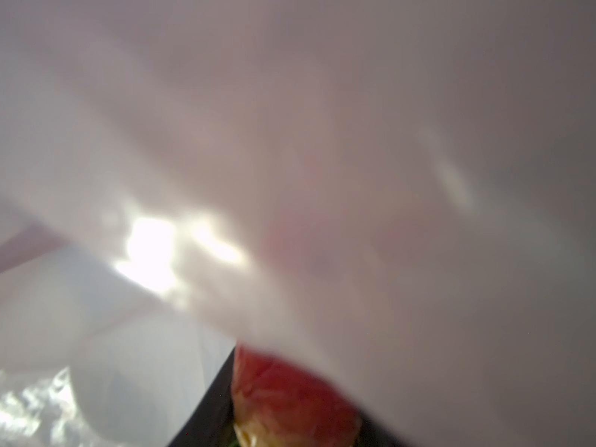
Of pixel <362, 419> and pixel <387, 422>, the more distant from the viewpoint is pixel <387, 422>.
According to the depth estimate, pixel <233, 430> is 7.2 centimeters from the camera.
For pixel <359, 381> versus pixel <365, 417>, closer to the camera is pixel <365, 417>.
